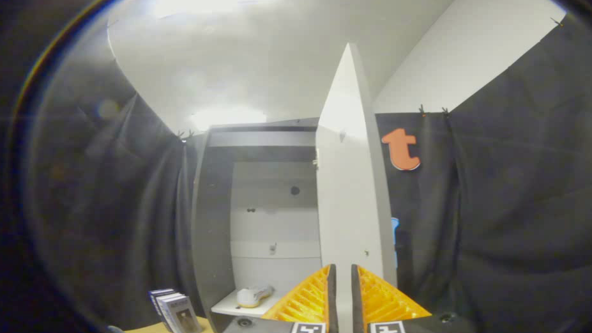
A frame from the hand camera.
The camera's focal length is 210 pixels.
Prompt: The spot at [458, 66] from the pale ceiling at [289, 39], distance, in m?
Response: It comes to 1.383 m.

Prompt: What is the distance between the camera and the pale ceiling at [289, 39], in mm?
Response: It's about 1544 mm away.

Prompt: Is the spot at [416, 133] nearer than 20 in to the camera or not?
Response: no

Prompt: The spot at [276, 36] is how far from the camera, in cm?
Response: Estimated at 149.4 cm.

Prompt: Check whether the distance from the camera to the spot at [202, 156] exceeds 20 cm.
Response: yes

